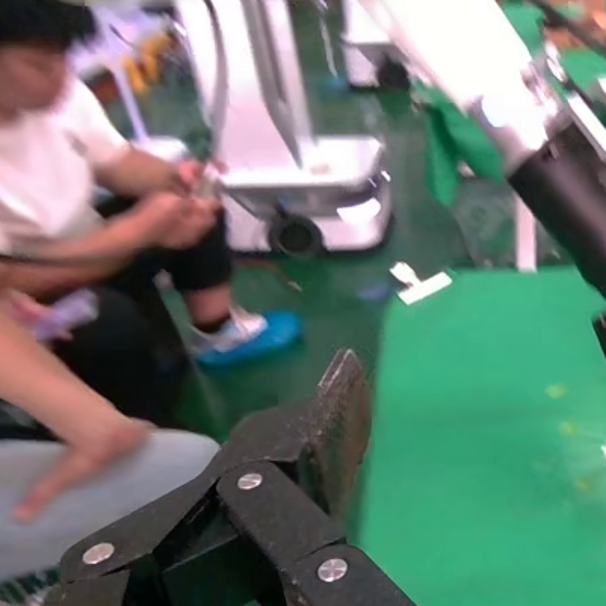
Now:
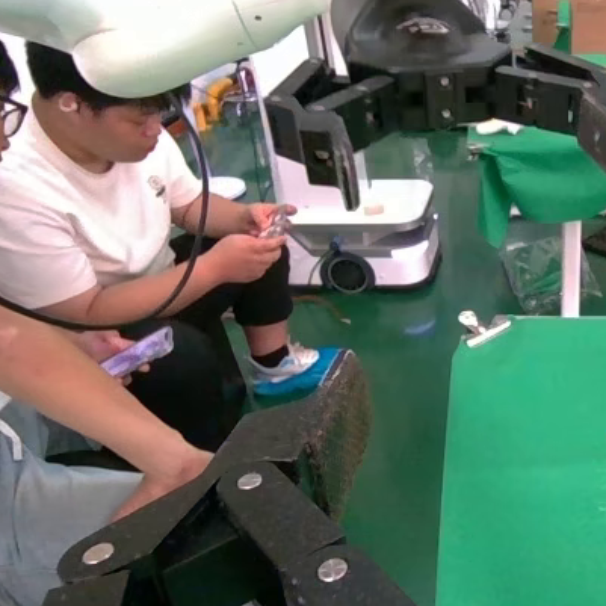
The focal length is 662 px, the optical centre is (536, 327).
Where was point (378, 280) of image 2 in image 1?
[327, 242]
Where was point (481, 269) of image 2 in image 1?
[438, 231]
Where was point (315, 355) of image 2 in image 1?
[262, 323]
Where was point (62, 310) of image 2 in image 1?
out of view
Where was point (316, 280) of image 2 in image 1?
[262, 243]
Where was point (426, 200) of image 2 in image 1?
[376, 159]
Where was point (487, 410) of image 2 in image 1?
[422, 368]
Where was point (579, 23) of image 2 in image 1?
out of view
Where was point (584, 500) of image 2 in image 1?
[520, 458]
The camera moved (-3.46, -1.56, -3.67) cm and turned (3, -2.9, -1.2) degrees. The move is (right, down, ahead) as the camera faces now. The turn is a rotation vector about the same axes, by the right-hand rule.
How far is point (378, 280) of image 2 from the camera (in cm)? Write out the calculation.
Match in image 1: (327, 242)
Lens distortion: small
Without the rotation = (327, 242) rotated by (-3, 2.9, 1.2) degrees = (366, 274)
Parallax in x = 366 − 378 = -12 px
Pixels from centre = 366 − 536 = -170 px
Depth = (focal length × move right − pixels from centre × move ahead) / parallax = (662 × (-3.46) − (-170) × (-3.67)) / (-12) = (-2290.52 − 623.9) / (-12) = -2914.42 / (-12) = 242.9 cm
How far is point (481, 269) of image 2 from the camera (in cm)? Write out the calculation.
Match in image 1: (438, 231)
Lens distortion: small
Without the rotation = (438, 231) rotated by (-3, 2.9, 1.2) degrees = (474, 265)
Parallax in x = 474 − 481 = -7 px, too small to triangulate
Estimated depth ≈ 261.1 cm
